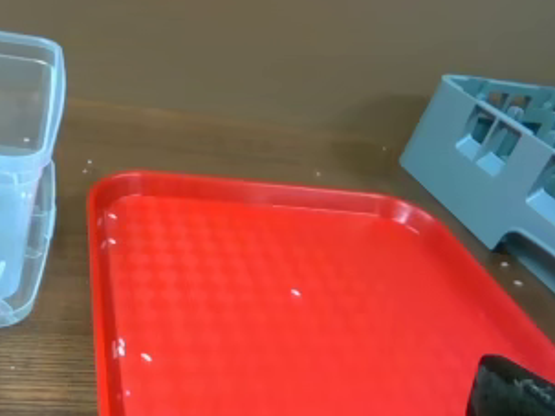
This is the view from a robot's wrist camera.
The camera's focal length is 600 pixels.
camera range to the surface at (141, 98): 60.2 centimeters
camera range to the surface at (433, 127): 62.2 centimeters
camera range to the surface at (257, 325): 37.2 centimeters
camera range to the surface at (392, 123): 70.7 centimeters
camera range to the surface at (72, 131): 51.8 centimeters
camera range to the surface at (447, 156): 60.2 centimeters
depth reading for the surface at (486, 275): 47.6 centimeters
